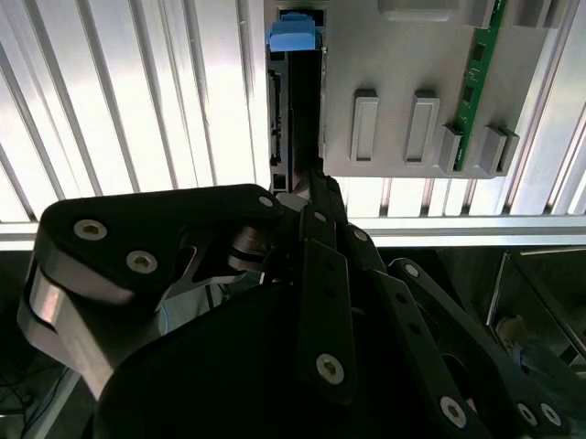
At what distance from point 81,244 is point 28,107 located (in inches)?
12.54

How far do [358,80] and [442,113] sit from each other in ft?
0.248

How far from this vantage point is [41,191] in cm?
35.4

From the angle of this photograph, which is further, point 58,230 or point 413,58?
point 413,58

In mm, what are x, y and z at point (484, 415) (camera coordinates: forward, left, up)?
(83, -45, -46)

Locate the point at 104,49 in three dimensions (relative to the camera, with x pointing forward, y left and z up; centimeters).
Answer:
(28.4, 14.8, 13.3)

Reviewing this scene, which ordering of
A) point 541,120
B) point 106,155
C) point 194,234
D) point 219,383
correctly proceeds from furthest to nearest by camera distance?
point 106,155, point 541,120, point 194,234, point 219,383

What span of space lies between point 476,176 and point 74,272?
329 millimetres

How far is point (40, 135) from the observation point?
0.324 meters

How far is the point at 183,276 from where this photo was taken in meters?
0.097

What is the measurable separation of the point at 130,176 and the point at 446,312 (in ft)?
1.042

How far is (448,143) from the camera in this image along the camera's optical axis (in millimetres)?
294

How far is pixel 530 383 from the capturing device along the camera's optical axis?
0.289 ft

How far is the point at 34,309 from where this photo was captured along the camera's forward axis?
0.082 metres

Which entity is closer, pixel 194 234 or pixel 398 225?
pixel 194 234

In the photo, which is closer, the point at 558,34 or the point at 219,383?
the point at 219,383

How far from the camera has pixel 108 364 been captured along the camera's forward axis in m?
0.065

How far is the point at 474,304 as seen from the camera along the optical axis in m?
1.498

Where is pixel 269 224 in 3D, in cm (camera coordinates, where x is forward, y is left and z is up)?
(10.9, 0.7, -0.2)

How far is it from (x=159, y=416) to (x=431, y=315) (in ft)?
0.264

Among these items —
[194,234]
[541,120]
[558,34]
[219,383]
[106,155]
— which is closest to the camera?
[219,383]

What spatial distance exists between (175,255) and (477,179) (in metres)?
0.325

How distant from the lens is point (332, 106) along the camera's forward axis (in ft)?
0.959
